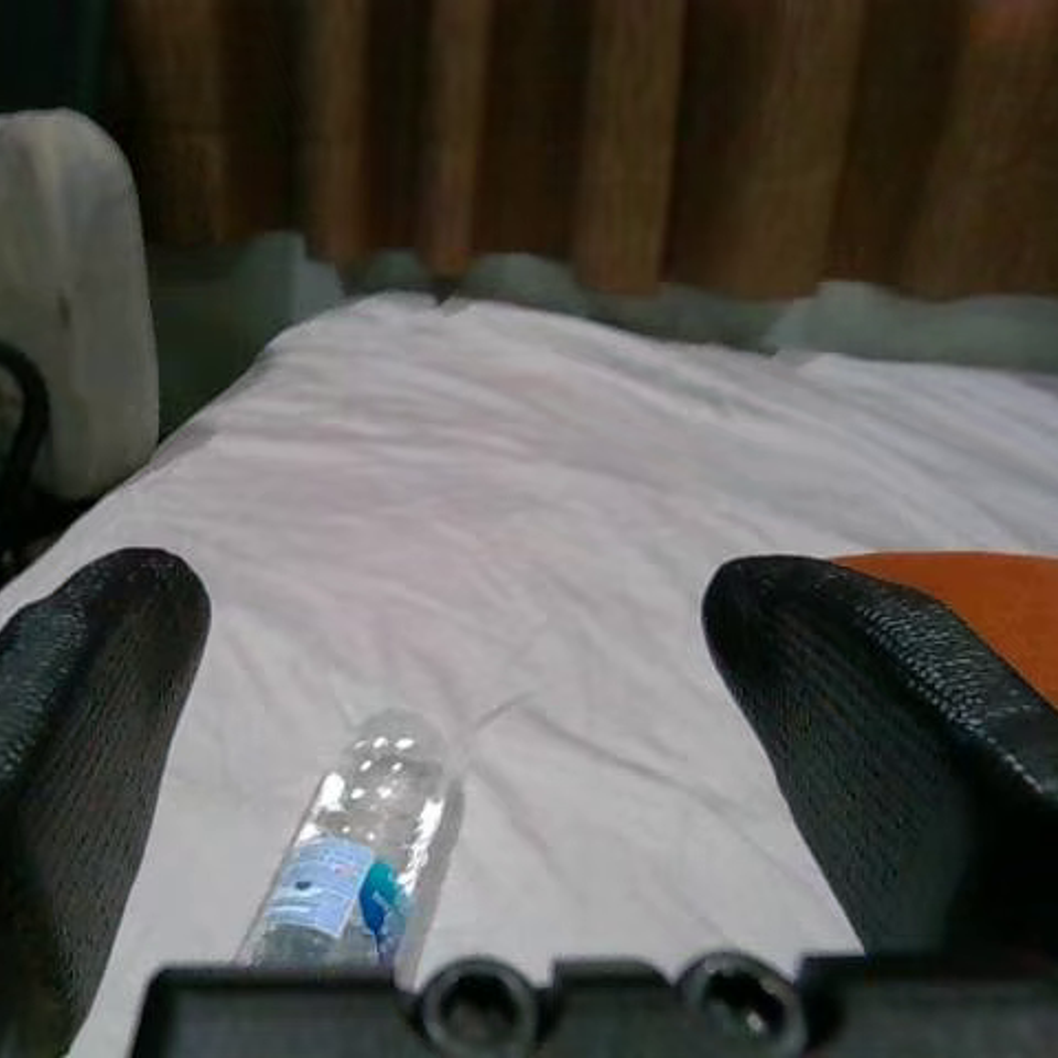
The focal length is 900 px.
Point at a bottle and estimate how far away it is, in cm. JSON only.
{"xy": [353, 893], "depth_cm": 34.1}
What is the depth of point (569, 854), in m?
0.41
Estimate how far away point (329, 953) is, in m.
0.33
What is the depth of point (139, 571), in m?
0.09
